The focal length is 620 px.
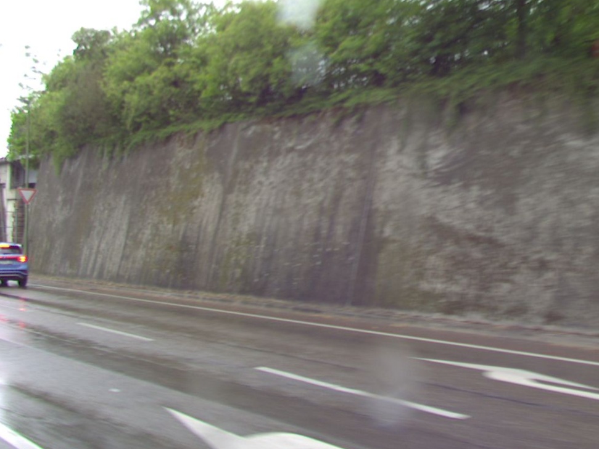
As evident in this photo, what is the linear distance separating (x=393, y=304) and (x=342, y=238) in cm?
227

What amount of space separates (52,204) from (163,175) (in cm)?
1052

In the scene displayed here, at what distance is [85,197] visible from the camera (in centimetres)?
2648

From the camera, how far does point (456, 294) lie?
35.3 feet

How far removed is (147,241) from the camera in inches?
825

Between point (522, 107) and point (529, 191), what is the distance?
1592mm

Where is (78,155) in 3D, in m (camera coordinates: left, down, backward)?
(9.63, -2.94, -28.36)

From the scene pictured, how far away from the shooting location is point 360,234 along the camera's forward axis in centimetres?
1308

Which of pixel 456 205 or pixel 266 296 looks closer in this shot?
pixel 456 205

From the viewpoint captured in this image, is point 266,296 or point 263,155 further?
point 263,155

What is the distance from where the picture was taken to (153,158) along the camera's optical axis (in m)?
22.2

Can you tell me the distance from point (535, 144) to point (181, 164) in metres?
13.0

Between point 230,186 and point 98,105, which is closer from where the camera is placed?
point 230,186

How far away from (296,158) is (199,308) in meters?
4.27

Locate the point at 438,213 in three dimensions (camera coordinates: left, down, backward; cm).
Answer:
(-267, -21, -1151)

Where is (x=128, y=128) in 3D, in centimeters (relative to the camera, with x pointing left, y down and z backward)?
(636, -350, -2404)

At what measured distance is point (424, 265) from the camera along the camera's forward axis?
1148cm

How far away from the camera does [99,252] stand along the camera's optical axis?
24.0 metres

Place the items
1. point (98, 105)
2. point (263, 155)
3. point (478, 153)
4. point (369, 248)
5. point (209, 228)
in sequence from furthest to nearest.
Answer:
point (98, 105), point (209, 228), point (263, 155), point (369, 248), point (478, 153)

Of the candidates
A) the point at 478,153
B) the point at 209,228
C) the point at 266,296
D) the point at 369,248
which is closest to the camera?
the point at 478,153

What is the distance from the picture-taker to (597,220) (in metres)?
9.02

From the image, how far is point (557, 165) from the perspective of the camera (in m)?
9.78

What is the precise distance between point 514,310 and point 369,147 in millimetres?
5250
